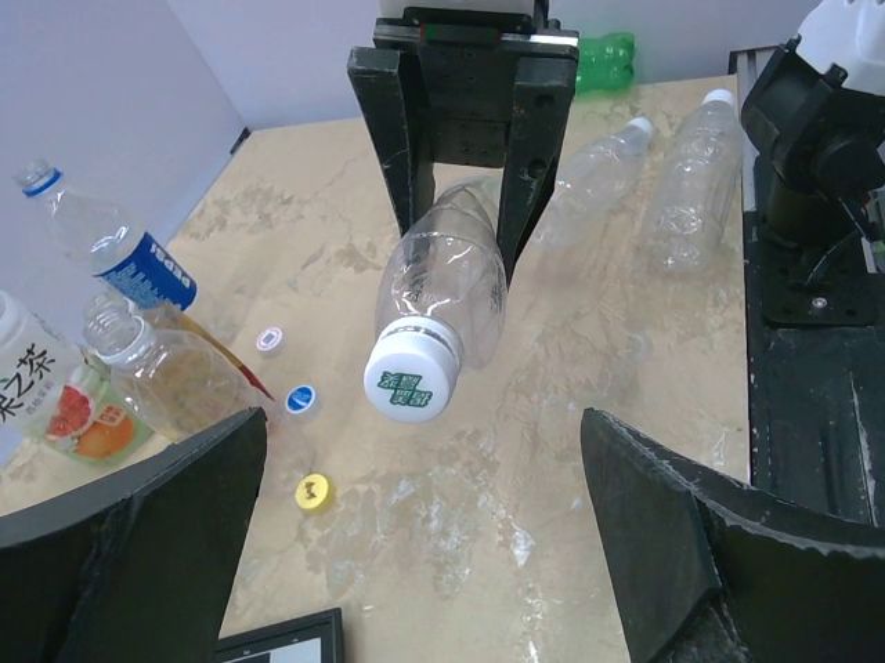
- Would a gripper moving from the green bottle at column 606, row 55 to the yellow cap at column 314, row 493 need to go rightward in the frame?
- No
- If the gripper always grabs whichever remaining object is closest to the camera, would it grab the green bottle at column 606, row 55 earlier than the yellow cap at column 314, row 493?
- No
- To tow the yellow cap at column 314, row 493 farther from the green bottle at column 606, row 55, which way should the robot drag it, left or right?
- Left
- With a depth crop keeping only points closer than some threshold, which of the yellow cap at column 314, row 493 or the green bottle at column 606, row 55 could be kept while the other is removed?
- The yellow cap
